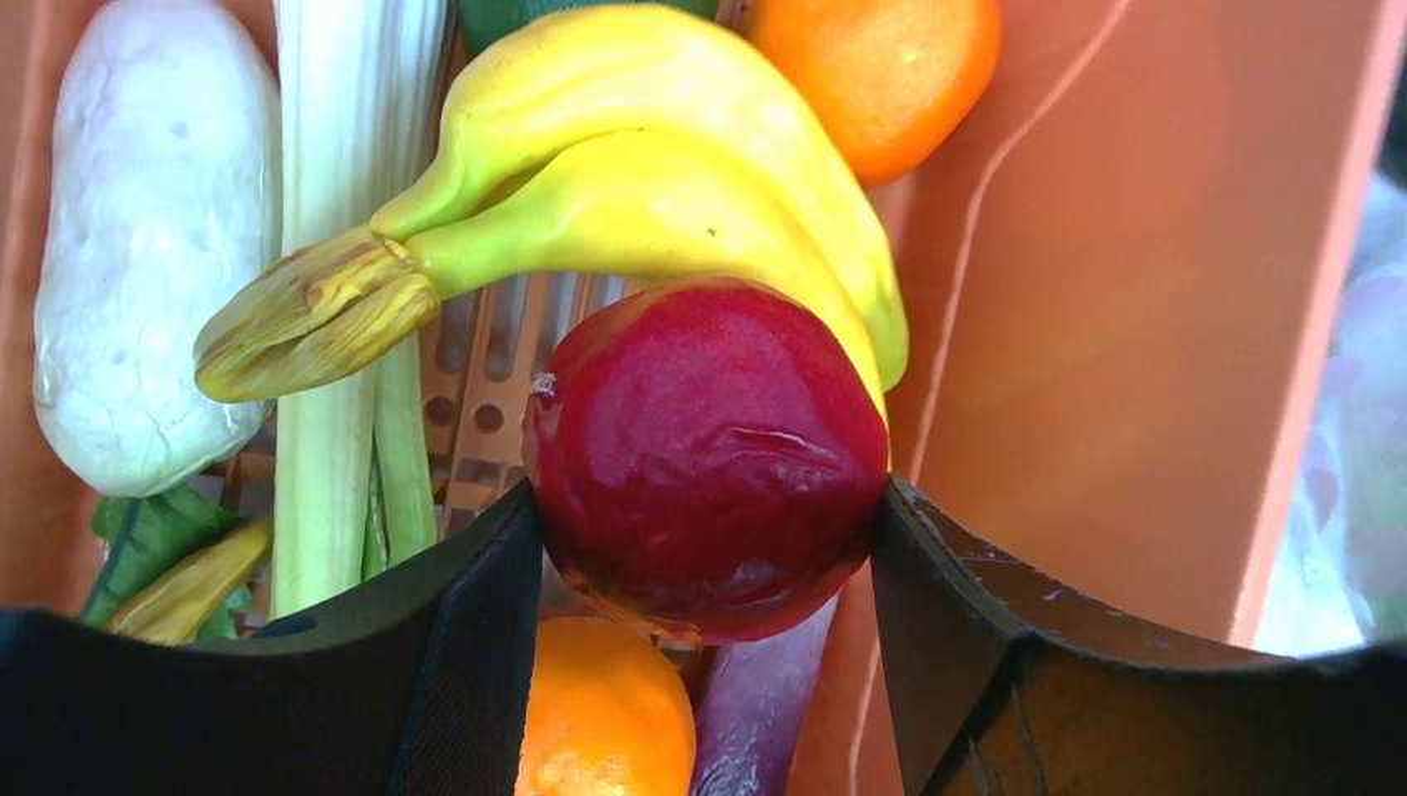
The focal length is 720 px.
Question: Coming at the green leaf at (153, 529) from the same side as the red fruit at (705, 440): is that the right or left in the camera image?
A. left
B. right
Answer: B

Question: Is there more horizontal room between the green leaf and the right edge of the photo than between it and the left edge?
A. no
B. yes
Answer: B

